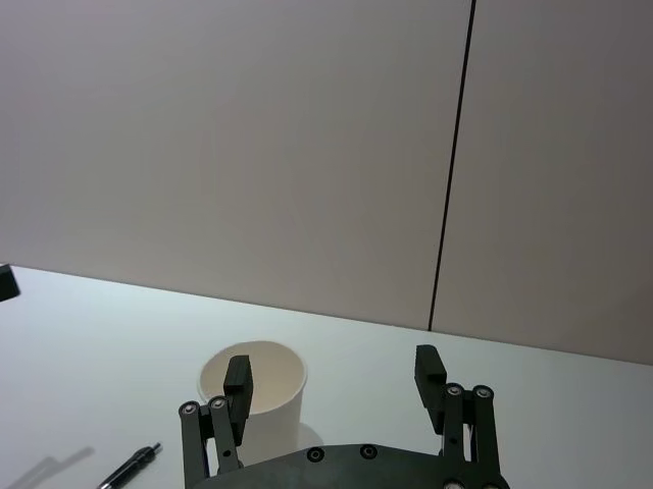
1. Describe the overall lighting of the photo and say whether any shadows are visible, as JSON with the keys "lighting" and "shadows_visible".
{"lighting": "moderate, slightly dim", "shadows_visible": true}
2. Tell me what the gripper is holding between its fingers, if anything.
The gripper isn't holding anything; its fingers are open.
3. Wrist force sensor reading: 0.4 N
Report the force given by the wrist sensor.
The wrist force sensor reads 0.4 N.
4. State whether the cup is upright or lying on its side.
Upright
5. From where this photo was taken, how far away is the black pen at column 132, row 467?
0.371 meters
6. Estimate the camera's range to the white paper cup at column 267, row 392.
0.377 meters
